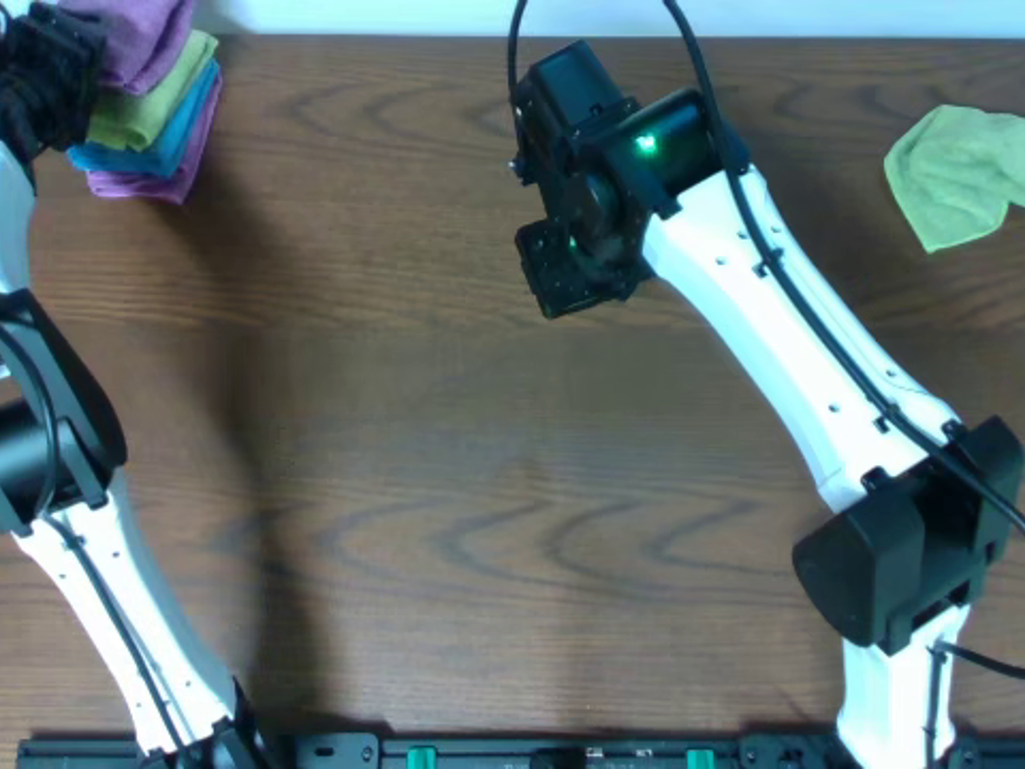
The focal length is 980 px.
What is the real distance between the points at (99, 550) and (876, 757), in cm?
52.3
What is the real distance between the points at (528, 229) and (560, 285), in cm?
4.5
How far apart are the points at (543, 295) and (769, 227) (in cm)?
21.3
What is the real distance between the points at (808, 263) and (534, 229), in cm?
24.2
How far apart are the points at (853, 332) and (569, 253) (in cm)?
23.2
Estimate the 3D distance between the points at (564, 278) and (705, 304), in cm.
17.8
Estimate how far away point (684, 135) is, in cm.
51.3
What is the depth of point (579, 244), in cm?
63.5
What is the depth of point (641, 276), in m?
0.693
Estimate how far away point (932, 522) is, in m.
0.504
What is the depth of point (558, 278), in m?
0.681
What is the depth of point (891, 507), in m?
0.446
